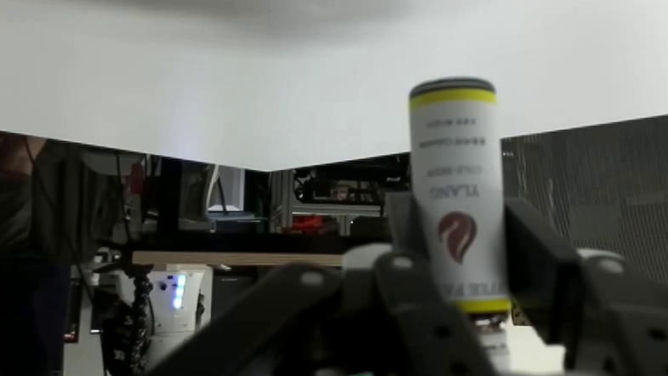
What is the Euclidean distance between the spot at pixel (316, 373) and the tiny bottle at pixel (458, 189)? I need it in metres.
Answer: 0.06
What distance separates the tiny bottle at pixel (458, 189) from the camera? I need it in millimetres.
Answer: 155
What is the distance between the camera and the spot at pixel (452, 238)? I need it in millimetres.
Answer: 153
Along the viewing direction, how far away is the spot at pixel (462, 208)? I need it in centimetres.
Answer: 15
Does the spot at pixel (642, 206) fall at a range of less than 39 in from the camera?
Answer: Yes.
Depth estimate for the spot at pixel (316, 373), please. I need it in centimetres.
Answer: 12
